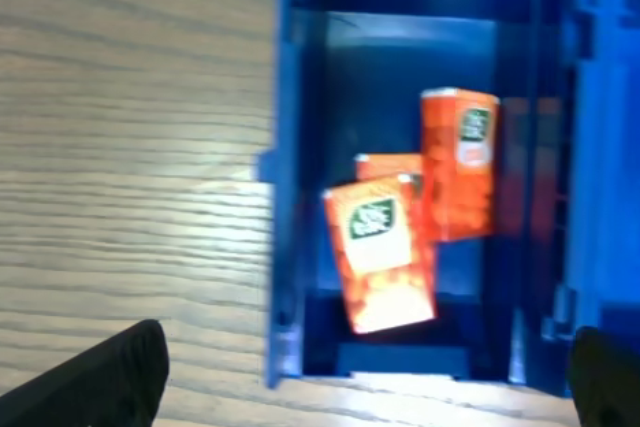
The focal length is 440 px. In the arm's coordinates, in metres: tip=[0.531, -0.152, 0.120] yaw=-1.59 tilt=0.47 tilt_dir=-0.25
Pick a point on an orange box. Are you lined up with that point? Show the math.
Orange box: pixel (378, 241)
Going straight down, the gripper lands at: (348, 274)
Gap right in the picture: about 0.012 m
Gap up in the picture: about 0.014 m
Picture right, in the arm's axes = (cos(yaw), sin(yaw)) = (cos(-1.59), sin(-1.59)) = (-0.019, -1.000)
Picture up, in the arm's axes = (-sin(yaw), cos(yaw)) = (1.000, -0.019)
Move = gap right * picture right + gap up * picture up = 0.012 * (-0.019, -1.000) + 0.014 * (1.000, -0.019) = (0.014, -0.012) m
Goal = tip + move = (0.531, -0.152) + (0.014, -0.012) = (0.545, -0.164) m
Length of the move = sqrt(0.014^2 + (-0.012)^2) = 0.018 m
Lined up (within 0.02 m)? 0.018 < 0.02, so yes
